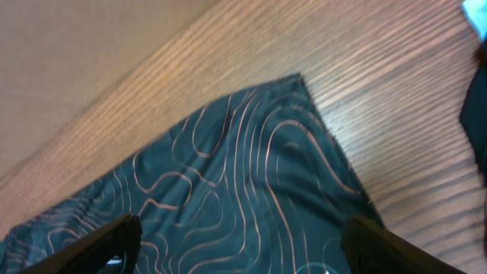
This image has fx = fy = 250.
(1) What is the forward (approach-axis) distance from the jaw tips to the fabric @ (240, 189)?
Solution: Around 0.126 m to go.
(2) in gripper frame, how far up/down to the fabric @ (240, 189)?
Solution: Move the gripper 0.077 m down.
